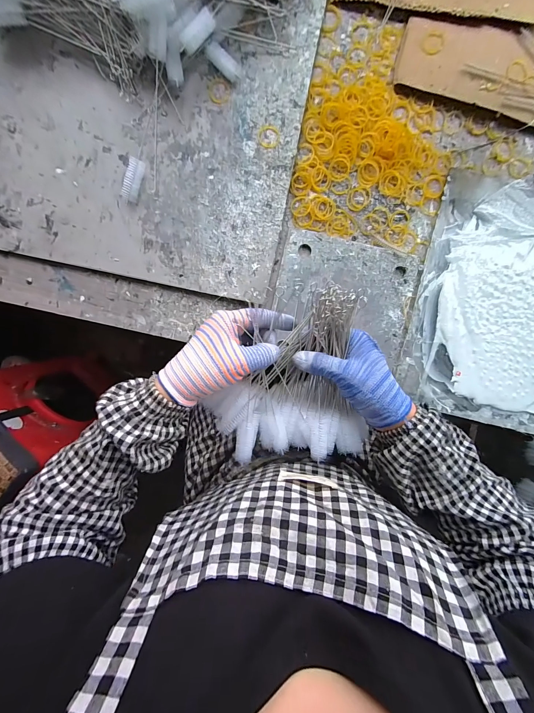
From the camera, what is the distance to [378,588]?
0.20 metres

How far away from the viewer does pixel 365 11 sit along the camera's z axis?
39.6cm

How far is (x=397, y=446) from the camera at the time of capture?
0.31 m

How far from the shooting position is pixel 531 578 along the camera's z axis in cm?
25.9

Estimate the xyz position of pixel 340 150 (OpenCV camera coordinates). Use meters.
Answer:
(0.103, -0.282, 0.408)

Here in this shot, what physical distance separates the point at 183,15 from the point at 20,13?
19.3cm

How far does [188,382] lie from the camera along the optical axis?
0.934ft

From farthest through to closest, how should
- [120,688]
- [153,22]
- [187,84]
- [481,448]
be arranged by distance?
1. [481,448]
2. [187,84]
3. [153,22]
4. [120,688]

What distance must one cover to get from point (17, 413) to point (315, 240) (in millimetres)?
761

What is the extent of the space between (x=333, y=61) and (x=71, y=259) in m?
0.45

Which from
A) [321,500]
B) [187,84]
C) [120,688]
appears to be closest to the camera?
[120,688]

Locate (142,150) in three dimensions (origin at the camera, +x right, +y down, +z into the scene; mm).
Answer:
(-166, -274, 404)

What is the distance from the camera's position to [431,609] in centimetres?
19.1

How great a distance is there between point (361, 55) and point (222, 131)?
21.4 cm

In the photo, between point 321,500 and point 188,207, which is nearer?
point 321,500

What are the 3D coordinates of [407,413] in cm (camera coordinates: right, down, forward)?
(15.4, 6.4, 30.9)

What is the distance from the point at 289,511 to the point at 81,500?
208 mm

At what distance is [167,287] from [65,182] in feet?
0.62

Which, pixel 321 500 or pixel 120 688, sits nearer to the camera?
pixel 120 688

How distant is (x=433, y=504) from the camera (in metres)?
0.31

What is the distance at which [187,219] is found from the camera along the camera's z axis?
1.354 feet

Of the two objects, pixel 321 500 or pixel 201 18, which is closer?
pixel 321 500

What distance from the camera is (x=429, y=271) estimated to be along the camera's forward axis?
0.41m
